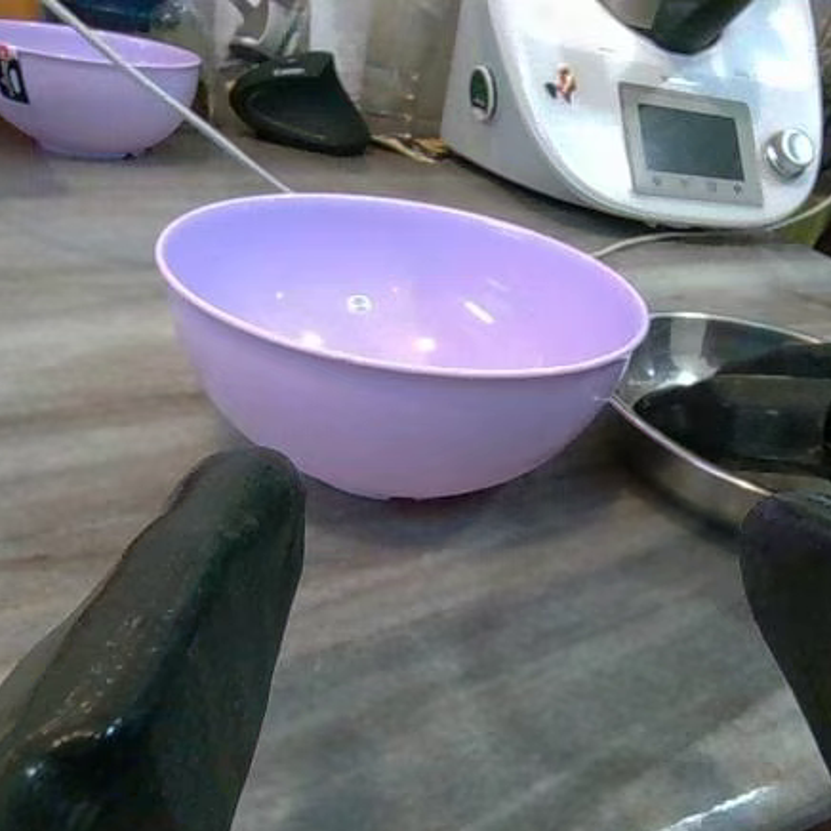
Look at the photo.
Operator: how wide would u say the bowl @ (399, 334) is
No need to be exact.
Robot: about 11 centimeters
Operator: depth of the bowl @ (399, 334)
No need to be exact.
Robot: about 29 centimeters
